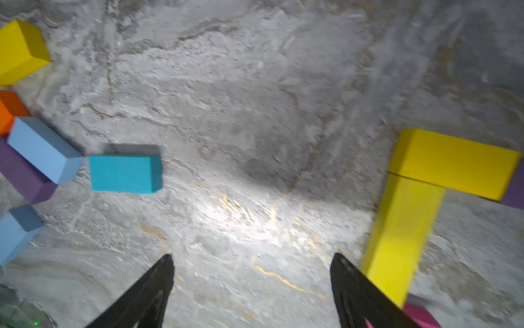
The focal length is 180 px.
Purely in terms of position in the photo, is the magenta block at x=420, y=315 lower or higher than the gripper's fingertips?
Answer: The magenta block at x=420, y=315 is lower in the photo.
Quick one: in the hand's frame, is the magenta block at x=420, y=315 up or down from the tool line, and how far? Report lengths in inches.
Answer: In the gripper's own frame, the vertical correction needed to align with the magenta block at x=420, y=315 is 2.9in down.
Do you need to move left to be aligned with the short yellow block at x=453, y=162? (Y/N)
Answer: N
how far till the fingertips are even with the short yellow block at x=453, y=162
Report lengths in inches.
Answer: Only counting the approach direction, the short yellow block at x=453, y=162 is forward of the fingertip plane by 1.7in.
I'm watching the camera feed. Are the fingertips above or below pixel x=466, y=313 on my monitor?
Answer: In the image, the fingertips are above pixel x=466, y=313.
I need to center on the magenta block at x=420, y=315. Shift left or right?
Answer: With the gripper as reference, the magenta block at x=420, y=315 sits to the right.
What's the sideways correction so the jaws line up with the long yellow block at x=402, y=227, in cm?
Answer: Laterally, the long yellow block at x=402, y=227 lies away from the gripper tips by 10.4cm right.
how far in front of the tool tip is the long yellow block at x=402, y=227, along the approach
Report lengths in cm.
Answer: Counting only the direction the gripper points, the long yellow block at x=402, y=227 is ahead of the jaw tips by 3.4cm.
